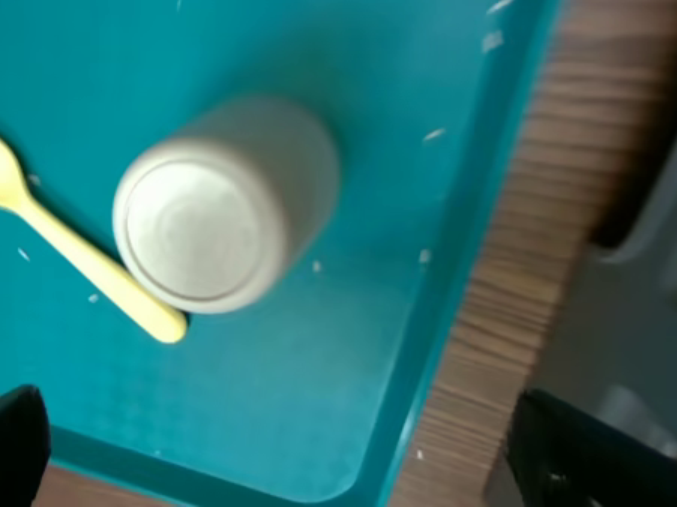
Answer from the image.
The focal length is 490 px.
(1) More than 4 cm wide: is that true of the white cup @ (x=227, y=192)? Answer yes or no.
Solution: Yes
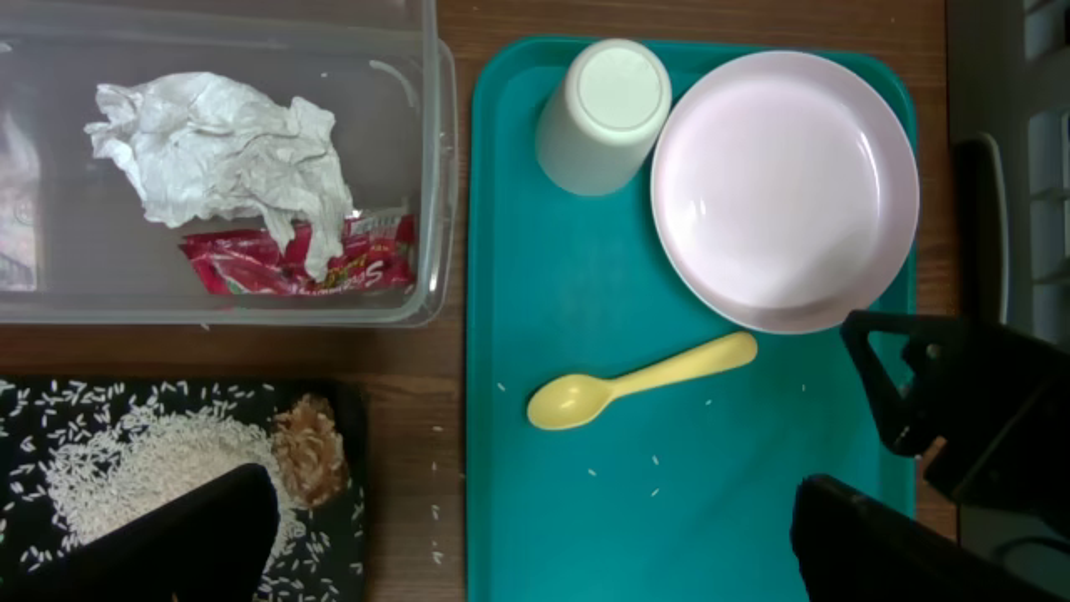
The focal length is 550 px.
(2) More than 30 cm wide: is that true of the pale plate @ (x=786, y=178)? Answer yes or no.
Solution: No
